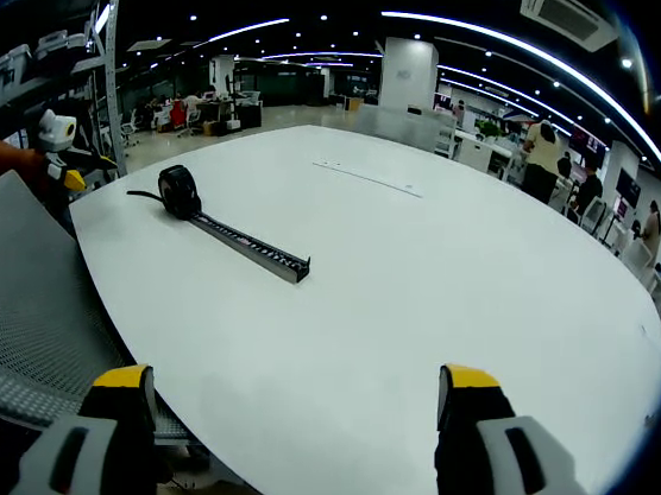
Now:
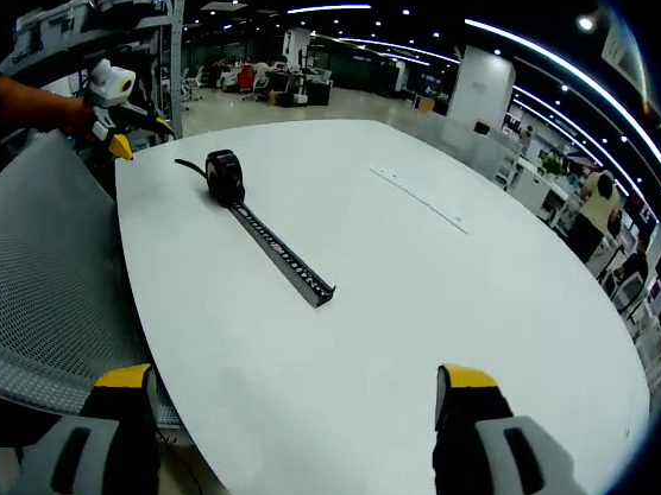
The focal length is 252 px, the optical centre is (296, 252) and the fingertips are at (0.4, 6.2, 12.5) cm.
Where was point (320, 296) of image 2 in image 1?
[297, 271]
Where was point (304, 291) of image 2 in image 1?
[280, 271]
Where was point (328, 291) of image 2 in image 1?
[304, 264]
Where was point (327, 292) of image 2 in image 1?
[303, 266]
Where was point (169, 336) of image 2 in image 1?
[154, 349]
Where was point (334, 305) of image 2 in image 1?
[313, 278]
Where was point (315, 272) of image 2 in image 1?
[286, 252]
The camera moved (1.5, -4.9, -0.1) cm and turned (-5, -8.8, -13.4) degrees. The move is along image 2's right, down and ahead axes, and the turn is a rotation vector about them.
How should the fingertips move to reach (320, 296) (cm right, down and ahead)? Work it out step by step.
Match in image 1: (297, 271)
Lens distortion: small
With the camera's turn undone = (297, 271) rotated by (5, 8.8, 13.4) degrees = (334, 253)
Shift in y = 253 - 296 = -43 px
Pixels from centre = 253 - 252 = 1 px
Depth = (focal length * move down - pixels from centre * move ahead) / shift = (252 * (-4.9) - 1 * (-0.1)) / (-43) = (-1234.8 - (-0.1)) / (-43) = -1234.7 / (-43) = 28.7 cm
Right of the camera = (x - centre x) * depth / focal length = (320 - 296) * 28.7 / 252 = 2.7 cm
Down from the camera = (y - centre y) * depth / focal length = (296 - 252) * 28.7 / 252 = 5.0 cm
From the fingertips = (right, down, depth) - fingertips = (2.7, 5.0, 28.7) - (0.4, 6.2, 12.5) = (2.3, -1.2, 16.2) cm
Between the fingers? no
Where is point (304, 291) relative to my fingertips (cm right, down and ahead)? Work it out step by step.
Match in image 1: (280, 271)
Lens distortion: small
With the camera's turn undone = (280, 271) rotated by (5, 8.8, 13.4) degrees = (317, 249)
Shift in y = 249 - 291 = -42 px
Pixels from centre = 249 - 252 = -3 px
Depth = (focal length * move down - pixels from centre * move ahead) / shift = (252 * (-4.9) - (-3) * (-0.1)) / (-42) = (-1234.8 - 0.3) / (-42) = -1235.1 / (-42) = 29.4 cm
Right of the camera = (x - centre x) * depth / focal length = (304 - 296) * 29.4 / 252 = 0.9 cm
Down from the camera = (y - centre y) * depth / focal length = (291 - 252) * 29.4 / 252 = 4.5 cm
From the fingertips = (right, down, depth) - fingertips = (0.9, 4.5, 29.4) - (0.4, 6.2, 12.5) = (0.5, -1.7, 16.9) cm
Between the fingers? no
